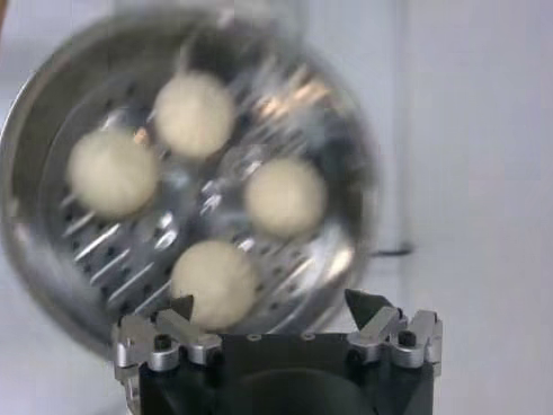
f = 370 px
Prompt: Given the steamer located at (x=27, y=227) and the baozi located at (x=286, y=196), return the one closer to the camera.
Response: steamer

Prompt: Given point (x=312, y=160) and point (x=483, y=249), return the one closer to the camera.
Response: point (x=312, y=160)

Prompt: Given point (x=269, y=395) and point (x=179, y=240), return the one closer to the camera.
Response: point (x=269, y=395)

